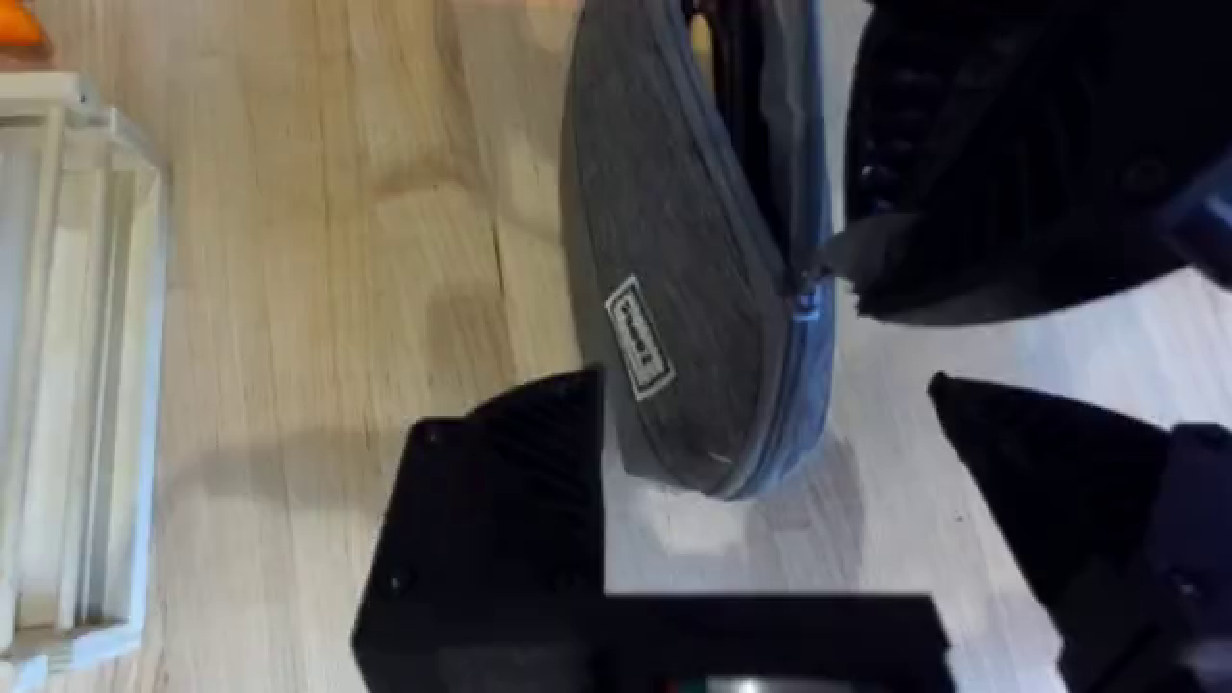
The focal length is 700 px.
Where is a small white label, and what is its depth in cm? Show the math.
Position in the image: (647, 364)
Edges: (621, 283), (657, 391)
Span in the image = √((657 − 621)² + (391 − 283)²) = 114 px
Real span ≈ 3.9 cm
Depth = focal length × real span / span in the image = 700 × 3.9 / 114 = 23.9 cm
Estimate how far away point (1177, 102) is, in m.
0.093
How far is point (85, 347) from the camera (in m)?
0.246
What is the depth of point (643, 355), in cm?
23.2
